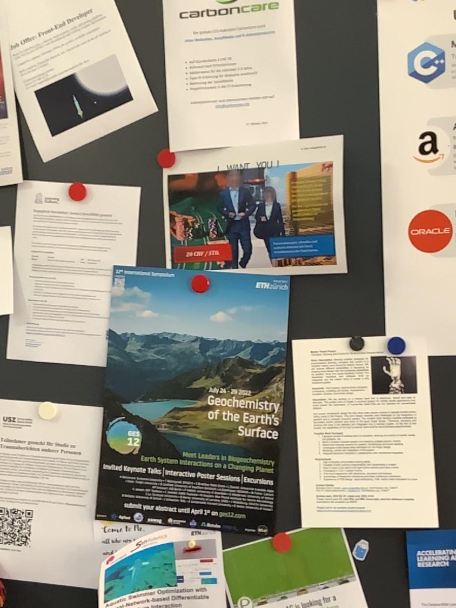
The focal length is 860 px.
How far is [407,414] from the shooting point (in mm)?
1329

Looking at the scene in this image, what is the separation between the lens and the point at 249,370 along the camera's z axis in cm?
137

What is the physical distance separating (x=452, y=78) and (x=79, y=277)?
0.67m

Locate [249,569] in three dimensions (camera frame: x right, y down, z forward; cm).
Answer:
(3, 42, 137)

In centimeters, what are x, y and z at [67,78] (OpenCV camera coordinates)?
(-26, -37, 143)

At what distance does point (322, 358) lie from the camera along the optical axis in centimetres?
135

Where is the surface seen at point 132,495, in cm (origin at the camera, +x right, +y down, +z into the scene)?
(-15, 31, 140)

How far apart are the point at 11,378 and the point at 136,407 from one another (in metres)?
0.22

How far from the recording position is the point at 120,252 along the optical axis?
1413 mm

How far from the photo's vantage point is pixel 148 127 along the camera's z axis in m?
1.40

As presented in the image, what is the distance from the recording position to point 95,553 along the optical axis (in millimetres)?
1412

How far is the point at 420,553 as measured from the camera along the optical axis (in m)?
1.32

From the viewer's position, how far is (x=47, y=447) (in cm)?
143

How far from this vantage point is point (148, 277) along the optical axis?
4.60 ft

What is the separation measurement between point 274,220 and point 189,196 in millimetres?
148
